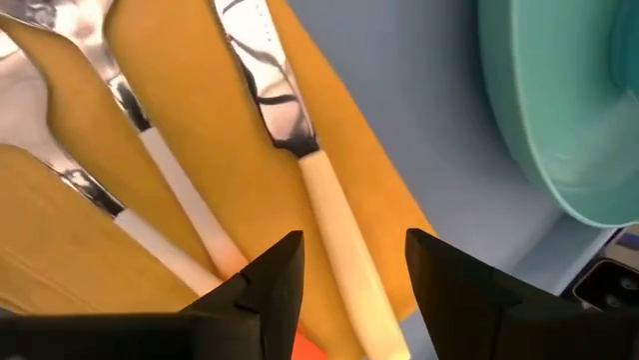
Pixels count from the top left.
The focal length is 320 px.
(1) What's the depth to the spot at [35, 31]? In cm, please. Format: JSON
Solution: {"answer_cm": 7.9}
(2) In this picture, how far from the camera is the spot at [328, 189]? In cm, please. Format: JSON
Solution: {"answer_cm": 11.3}
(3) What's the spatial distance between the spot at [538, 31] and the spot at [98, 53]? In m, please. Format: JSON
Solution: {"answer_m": 0.177}
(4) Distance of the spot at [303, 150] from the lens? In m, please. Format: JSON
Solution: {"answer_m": 0.110}
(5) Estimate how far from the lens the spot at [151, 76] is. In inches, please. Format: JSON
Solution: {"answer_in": 3.6}
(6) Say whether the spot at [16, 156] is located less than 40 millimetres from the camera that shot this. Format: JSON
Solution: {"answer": false}
